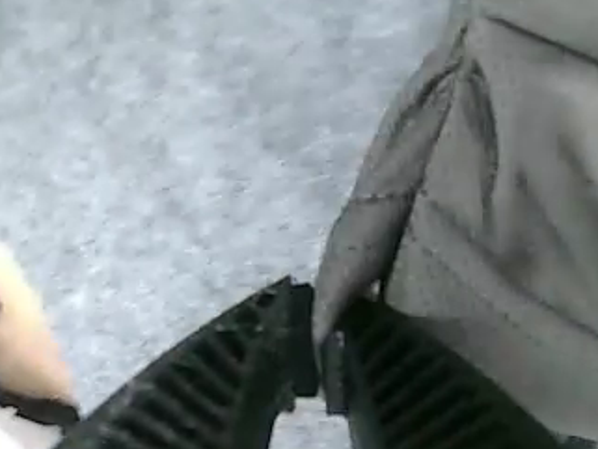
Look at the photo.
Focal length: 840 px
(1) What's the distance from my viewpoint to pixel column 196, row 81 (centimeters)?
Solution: about 16.5 centimeters
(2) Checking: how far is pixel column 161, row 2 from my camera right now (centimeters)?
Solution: about 15.6 centimeters
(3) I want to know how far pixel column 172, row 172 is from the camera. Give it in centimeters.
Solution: about 18.1 centimeters
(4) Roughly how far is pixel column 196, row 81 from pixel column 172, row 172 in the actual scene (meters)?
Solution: about 0.025 meters
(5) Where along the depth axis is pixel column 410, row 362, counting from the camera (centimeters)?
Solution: about 11.3 centimeters
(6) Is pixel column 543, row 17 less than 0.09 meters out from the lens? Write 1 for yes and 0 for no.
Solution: 0
